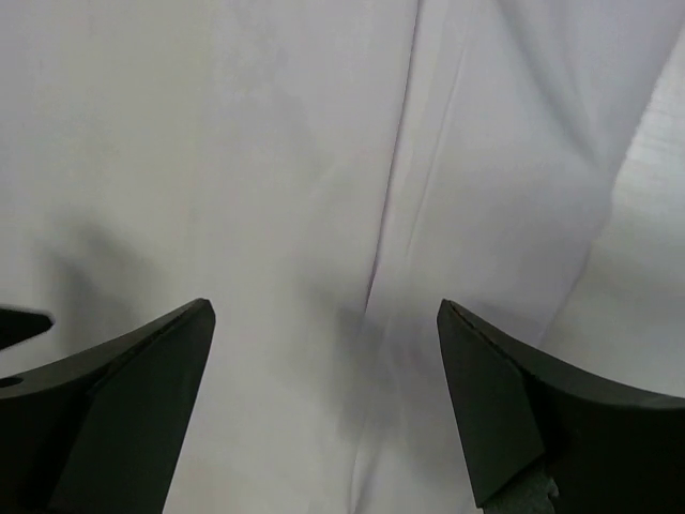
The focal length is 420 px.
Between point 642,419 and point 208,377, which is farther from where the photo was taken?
point 208,377

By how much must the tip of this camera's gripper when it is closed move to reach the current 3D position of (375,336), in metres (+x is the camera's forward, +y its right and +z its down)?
(0.078, 0.024, 0.023)

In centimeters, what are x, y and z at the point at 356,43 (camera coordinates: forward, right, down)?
(20.2, 0.7, -10.7)

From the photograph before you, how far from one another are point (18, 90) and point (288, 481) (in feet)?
1.177

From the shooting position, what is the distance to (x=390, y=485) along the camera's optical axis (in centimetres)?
24.2

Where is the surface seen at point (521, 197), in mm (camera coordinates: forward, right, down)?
(183, 79, -29)

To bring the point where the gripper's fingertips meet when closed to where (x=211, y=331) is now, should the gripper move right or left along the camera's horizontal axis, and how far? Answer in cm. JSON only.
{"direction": "left", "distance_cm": 4.1}

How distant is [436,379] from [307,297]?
84 mm

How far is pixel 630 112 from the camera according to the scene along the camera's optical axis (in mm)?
161

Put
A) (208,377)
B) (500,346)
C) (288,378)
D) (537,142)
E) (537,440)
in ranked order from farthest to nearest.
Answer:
1. (208,377)
2. (288,378)
3. (537,142)
4. (500,346)
5. (537,440)

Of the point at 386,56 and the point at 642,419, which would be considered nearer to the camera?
the point at 642,419

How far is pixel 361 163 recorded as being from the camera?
21.3 cm

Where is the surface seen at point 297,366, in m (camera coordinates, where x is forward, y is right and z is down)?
(0.256, -0.028, 0.063)

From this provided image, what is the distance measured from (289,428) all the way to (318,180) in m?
0.158

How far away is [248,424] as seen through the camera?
28.3 cm

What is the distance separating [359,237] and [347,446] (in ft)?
0.415

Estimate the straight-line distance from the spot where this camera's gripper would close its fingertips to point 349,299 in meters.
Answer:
0.082

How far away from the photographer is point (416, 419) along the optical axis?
226mm

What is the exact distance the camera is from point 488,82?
18.1cm

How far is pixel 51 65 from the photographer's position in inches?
11.93

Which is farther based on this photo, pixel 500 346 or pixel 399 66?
pixel 399 66

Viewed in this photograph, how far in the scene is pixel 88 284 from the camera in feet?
1.089

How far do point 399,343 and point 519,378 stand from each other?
14.0cm

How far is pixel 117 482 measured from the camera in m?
0.087

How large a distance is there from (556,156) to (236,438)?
26.1 cm

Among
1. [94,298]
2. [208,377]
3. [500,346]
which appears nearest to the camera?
[500,346]

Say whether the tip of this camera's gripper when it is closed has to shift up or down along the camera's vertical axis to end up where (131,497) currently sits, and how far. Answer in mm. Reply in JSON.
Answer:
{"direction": "down", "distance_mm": 36}
